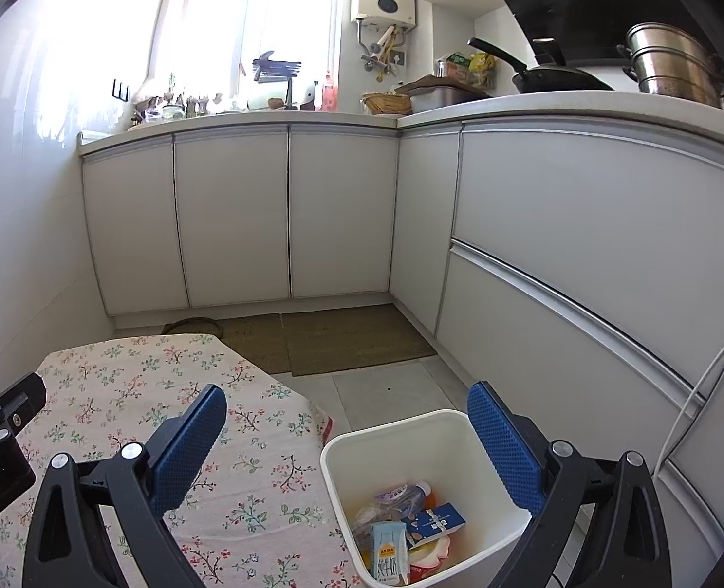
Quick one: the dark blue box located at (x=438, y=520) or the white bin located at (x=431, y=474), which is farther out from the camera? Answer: white bin
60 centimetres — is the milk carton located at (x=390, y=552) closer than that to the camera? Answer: yes
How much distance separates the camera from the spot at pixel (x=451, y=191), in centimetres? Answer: 75.4
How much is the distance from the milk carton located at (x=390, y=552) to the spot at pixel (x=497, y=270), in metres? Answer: 0.580
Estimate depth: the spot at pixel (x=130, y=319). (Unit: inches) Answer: 37.3
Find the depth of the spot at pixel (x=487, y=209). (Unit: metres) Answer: 0.628
